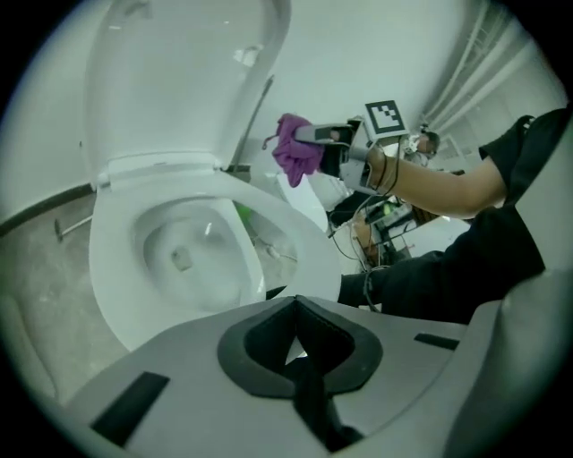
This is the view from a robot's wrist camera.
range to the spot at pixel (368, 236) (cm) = 288.6
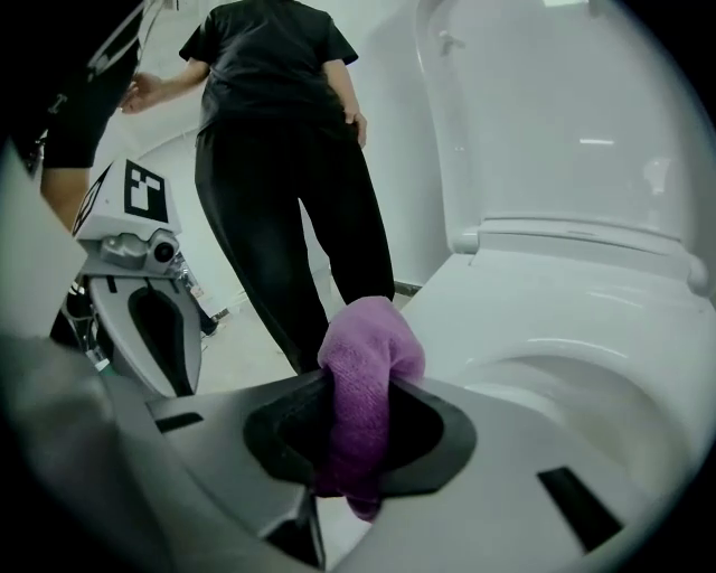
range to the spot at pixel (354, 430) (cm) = 7.6
